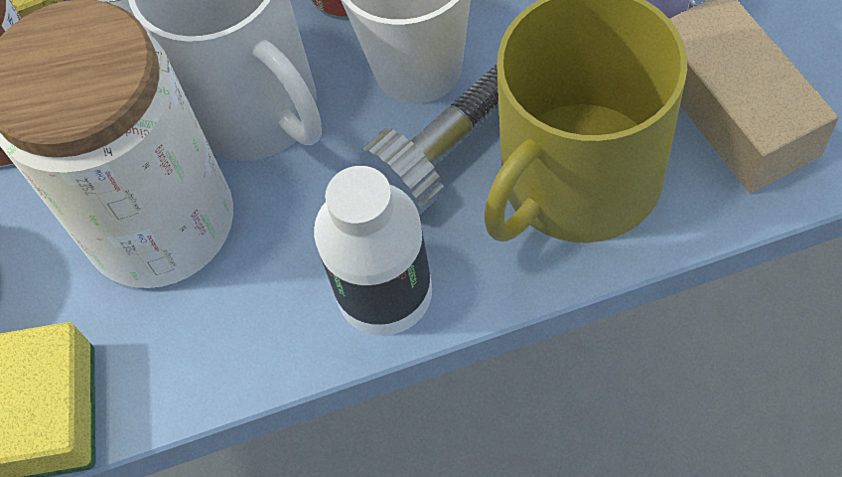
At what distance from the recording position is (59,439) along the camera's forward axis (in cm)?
54.5

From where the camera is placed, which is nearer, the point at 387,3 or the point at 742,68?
the point at 742,68

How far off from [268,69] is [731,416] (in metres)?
0.96

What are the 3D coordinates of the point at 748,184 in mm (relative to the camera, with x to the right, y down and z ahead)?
(177, -29, 607)

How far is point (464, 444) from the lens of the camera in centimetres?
139.1

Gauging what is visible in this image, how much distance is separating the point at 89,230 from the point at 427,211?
0.18 meters

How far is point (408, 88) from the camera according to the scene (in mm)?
642

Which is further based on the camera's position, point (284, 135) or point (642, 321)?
point (642, 321)

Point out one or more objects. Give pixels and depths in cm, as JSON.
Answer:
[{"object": "mug", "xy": [585, 93], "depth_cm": 63.4}, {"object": "bottle", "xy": [373, 251], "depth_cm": 52.1}]

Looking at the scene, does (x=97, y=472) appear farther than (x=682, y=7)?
No

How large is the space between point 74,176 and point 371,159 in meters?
0.16

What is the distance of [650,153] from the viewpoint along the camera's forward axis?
54.4 cm

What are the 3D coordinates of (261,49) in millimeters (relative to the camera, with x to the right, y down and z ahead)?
(-80, -95, 564)

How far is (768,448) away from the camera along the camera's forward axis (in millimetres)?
1356

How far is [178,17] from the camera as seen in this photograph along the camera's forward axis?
0.63 metres

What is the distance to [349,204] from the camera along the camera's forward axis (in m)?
0.51

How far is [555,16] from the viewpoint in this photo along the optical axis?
569 mm

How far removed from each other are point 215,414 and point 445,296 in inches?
5.31
